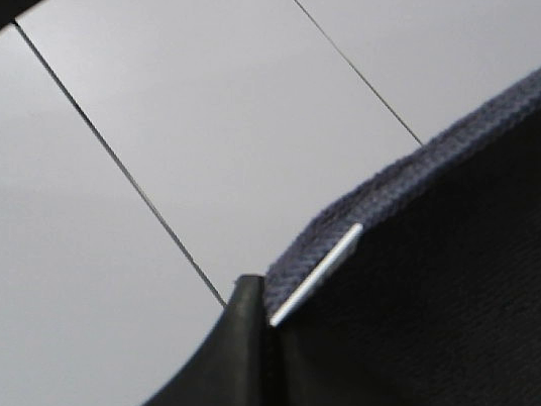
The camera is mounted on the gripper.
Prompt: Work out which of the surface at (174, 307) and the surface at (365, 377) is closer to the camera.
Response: the surface at (365, 377)

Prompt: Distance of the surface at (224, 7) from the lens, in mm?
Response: 884 millimetres

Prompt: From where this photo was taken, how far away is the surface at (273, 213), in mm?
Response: 806 millimetres

